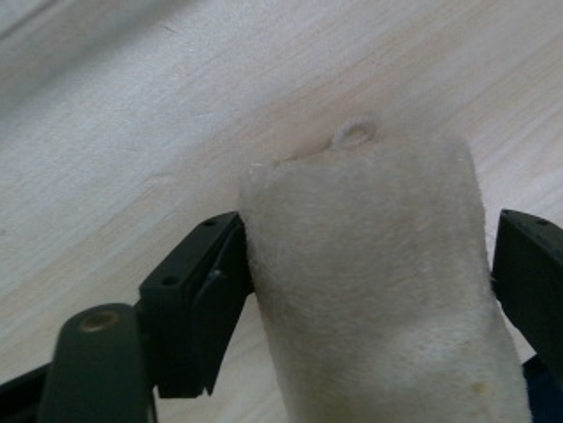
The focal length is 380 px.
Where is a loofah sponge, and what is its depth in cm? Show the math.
Location: (393, 351)
Edges: (263, 312), (485, 260)
Apparent span = √((485 − 263)² + (312 − 260)²) = 228 px
Actual span ≈ 4.9 cm
Distance = focal length × actual span ÷ apparent span = 380 × 4.9 ÷ 228 = 8.2 cm
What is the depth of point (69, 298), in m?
0.121
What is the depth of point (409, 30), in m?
0.119
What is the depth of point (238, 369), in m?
0.137
